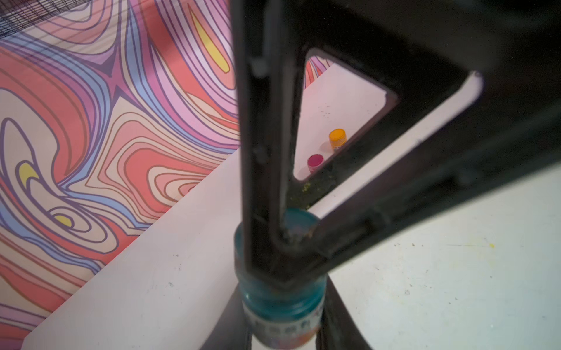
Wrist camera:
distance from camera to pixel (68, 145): 0.384 m
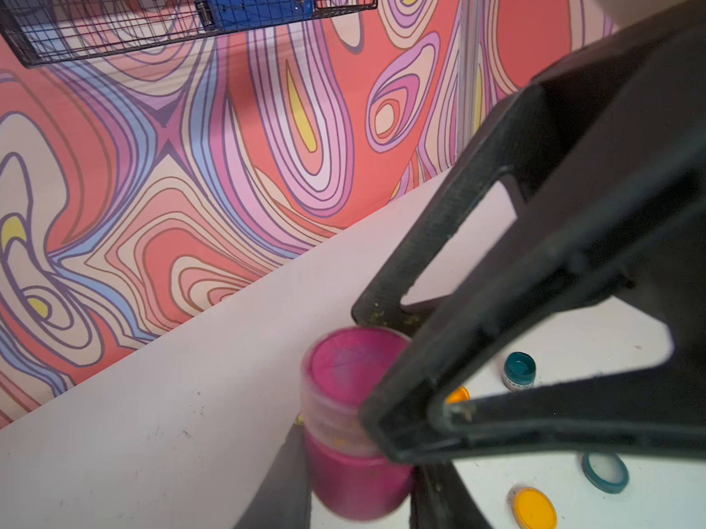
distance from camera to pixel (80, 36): 0.356 m
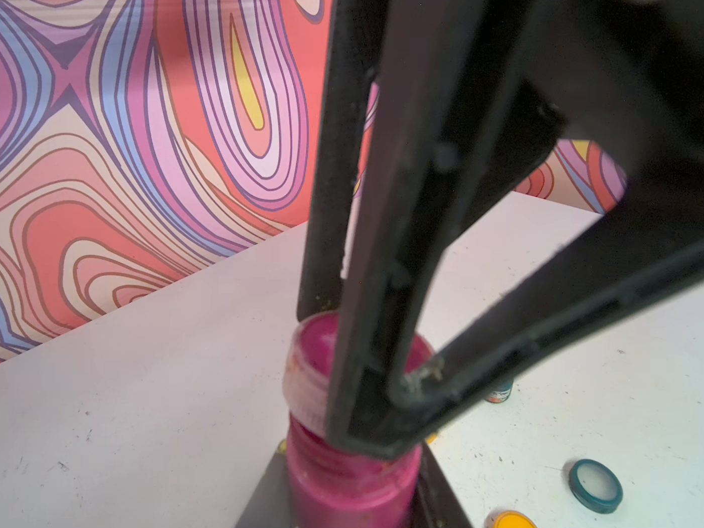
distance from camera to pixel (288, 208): 0.655 m
